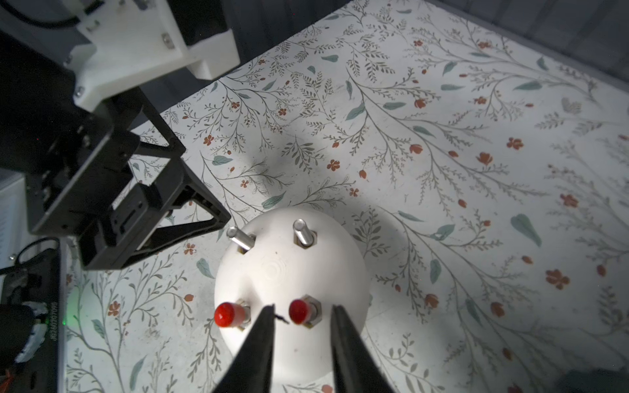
> State the distance between the gripper fingertips and the dome near (292, 271). (in cm) Reply in plain English.
3.7 centimeters, roughly.
